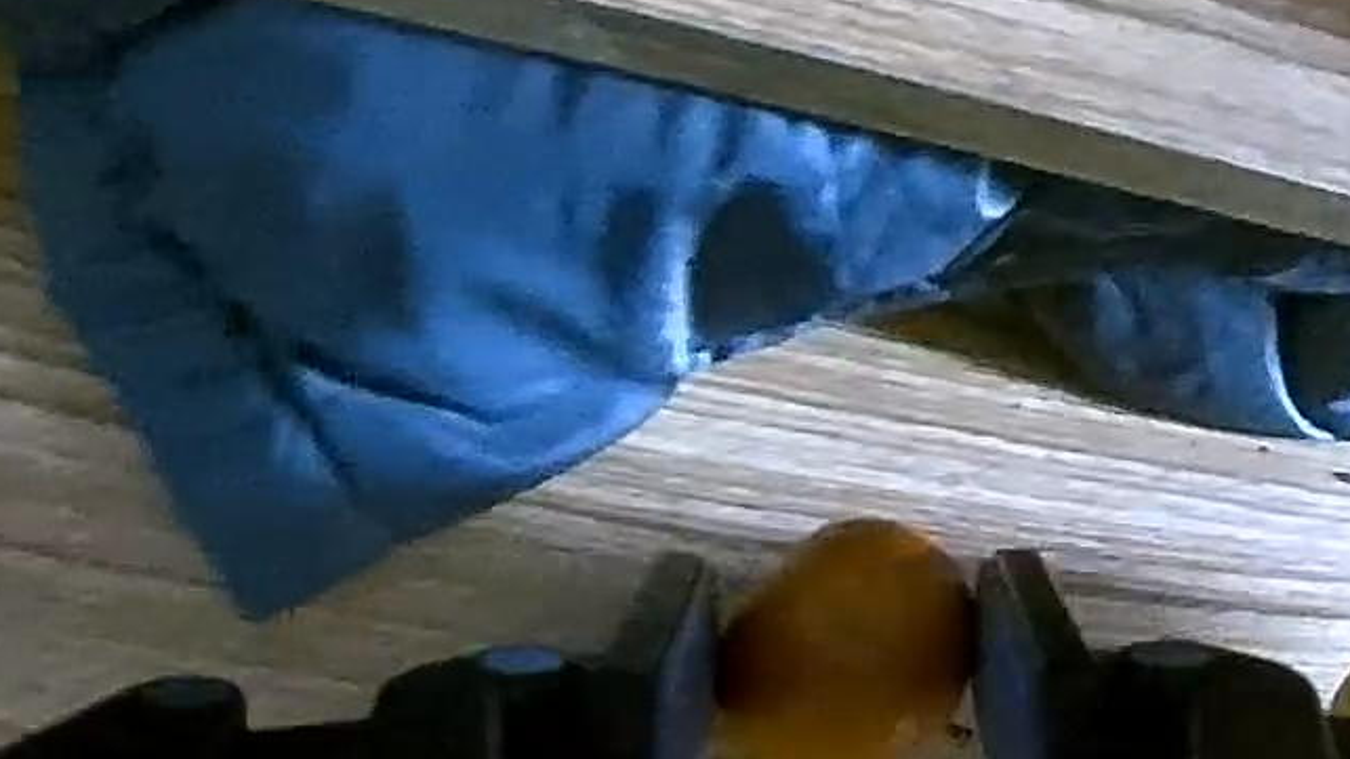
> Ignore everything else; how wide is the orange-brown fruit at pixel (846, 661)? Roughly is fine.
1 inch
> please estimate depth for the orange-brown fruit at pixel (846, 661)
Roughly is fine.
6 inches
